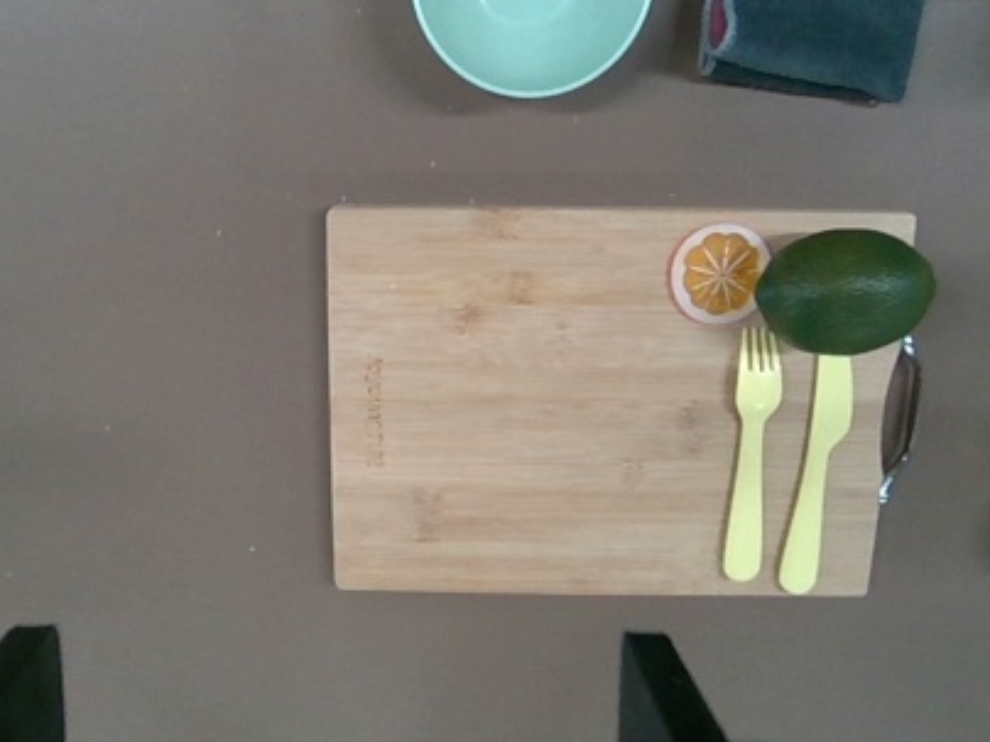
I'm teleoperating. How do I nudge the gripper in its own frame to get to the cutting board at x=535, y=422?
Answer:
87 millimeters right, 53 millimeters down, 394 millimeters forward
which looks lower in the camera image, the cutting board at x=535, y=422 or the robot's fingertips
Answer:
the robot's fingertips
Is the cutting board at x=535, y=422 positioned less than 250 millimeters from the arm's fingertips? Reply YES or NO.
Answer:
NO
